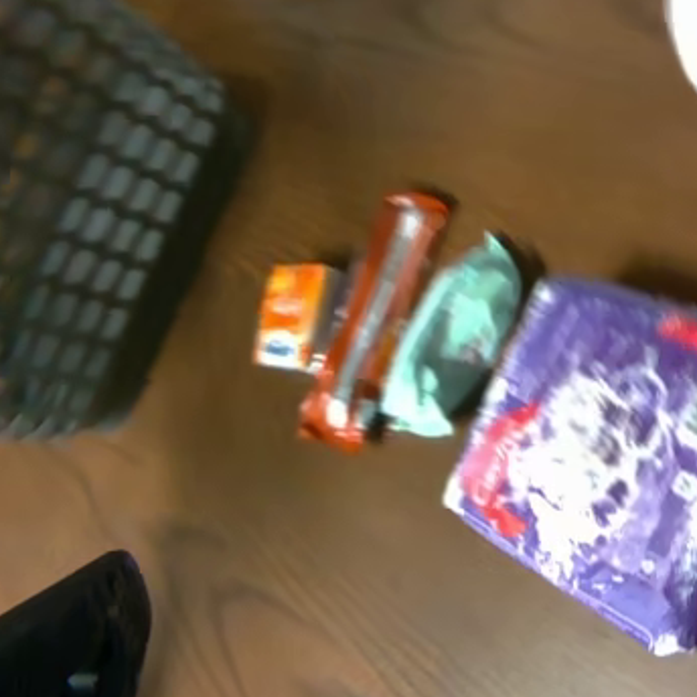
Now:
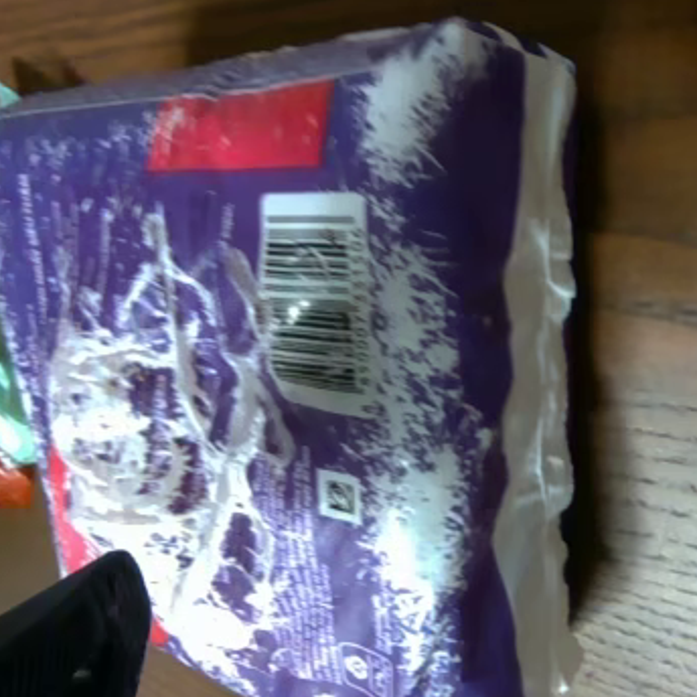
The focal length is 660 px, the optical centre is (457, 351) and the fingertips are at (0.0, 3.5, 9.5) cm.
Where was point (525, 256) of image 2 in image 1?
out of view
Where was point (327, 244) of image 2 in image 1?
out of view
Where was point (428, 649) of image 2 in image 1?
[693, 567]
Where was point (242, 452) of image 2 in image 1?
[645, 452]
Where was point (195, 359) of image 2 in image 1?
[635, 409]
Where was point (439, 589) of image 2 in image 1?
out of view
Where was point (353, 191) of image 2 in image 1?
out of view
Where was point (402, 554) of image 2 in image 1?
out of view
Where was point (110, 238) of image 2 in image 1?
[620, 348]
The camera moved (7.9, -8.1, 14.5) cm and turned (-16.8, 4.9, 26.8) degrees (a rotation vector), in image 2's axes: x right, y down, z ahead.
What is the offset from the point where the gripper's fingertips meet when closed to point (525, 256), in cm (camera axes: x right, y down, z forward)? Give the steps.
Match in image 1: out of view, so can't triangulate
Depth ≈ 10.1 cm
Right of the camera = (x - centre x) * depth / focal length = (525 - 457) * 10.1 / 660 = 1.0 cm
Down from the camera = (y - centre y) * depth / focal length = (256 - 351) * 10.1 / 660 = -1.5 cm
From the fingertips = (right, down, depth) - fingertips = (1.0, -1.5, 10.1) - (0.0, 3.5, 9.5) = (1.0, -5.0, 0.6) cm
Between the fingers? no
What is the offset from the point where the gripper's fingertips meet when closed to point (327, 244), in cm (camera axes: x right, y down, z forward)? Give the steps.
Match in image 1: out of view, so can't triangulate
Depth ≈ 9.1 cm
Right of the camera = (x - centre x) * depth / focal length = (327 - 457) * 9.1 / 660 = -1.8 cm
Down from the camera = (y - centre y) * depth / focal length = (244 - 351) * 9.1 / 660 = -1.5 cm
From the fingertips = (right, down, depth) - fingertips = (-1.8, -1.5, 9.1) - (0.0, 3.5, 9.5) = (-1.8, -5.0, -0.4) cm
Between the fingers? no
